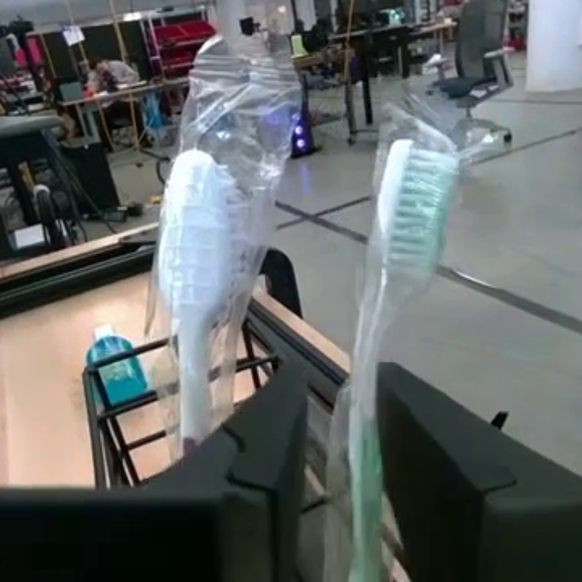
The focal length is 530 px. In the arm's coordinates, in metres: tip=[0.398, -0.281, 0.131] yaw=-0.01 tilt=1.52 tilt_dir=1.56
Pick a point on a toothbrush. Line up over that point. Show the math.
Toothbrush: at (196, 261)
Where the gripper would land: below the image
Gap right in the image ≈ -0.025 m
Gap up in the image ≈ 0.005 m
Image right, in the arm's axes = (cos(yaw), sin(yaw)) = (cos(-0.01), sin(-0.01)) = (1.000, -0.010)
Image up, in the arm's axes = (-sin(yaw), cos(yaw)) = (0.010, 1.000)
Move = gap right * image right + gap up * image up = -0.025 * (1.000, -0.010) + 0.005 * (0.010, 1.000) = (-0.025, 0.005) m
Target = tip + move = (0.398, -0.281) + (-0.025, 0.005) = (0.373, -0.276) m
Length of the move = sqrt((-0.025)^2 + 0.005^2) = 0.025 m
Lined up already (within 0.02 m)? 0.025 >= 0.02, so no
